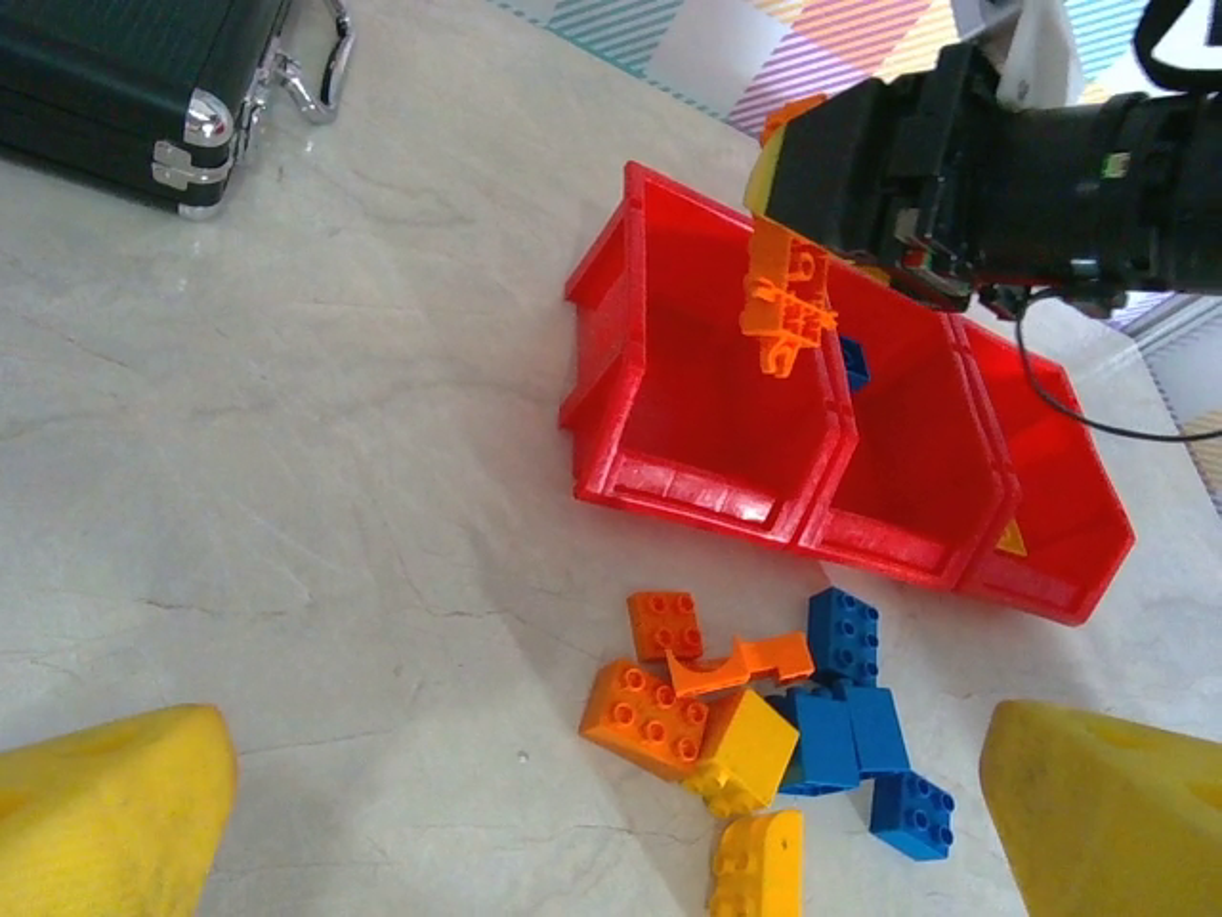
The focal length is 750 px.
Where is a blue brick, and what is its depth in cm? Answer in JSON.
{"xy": [909, 812], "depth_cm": 35.0}
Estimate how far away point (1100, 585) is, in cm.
46.8
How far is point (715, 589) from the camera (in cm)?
38.8
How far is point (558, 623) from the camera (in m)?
0.34
